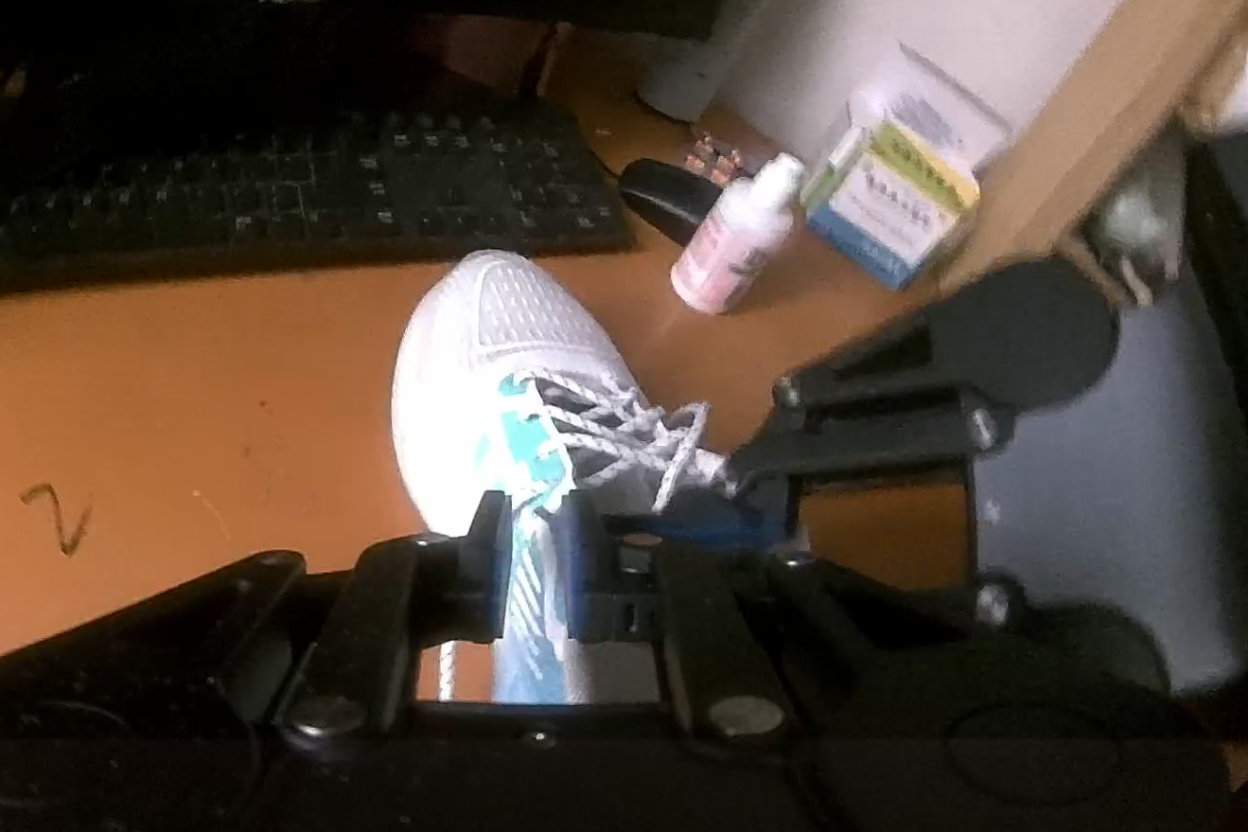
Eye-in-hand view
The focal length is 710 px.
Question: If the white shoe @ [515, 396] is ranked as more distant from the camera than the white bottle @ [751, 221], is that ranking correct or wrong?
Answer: Wrong.

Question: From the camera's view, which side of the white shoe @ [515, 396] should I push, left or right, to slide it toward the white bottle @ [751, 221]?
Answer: Left.

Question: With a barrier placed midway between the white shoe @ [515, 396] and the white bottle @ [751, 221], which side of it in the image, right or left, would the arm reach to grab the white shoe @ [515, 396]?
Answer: Left.

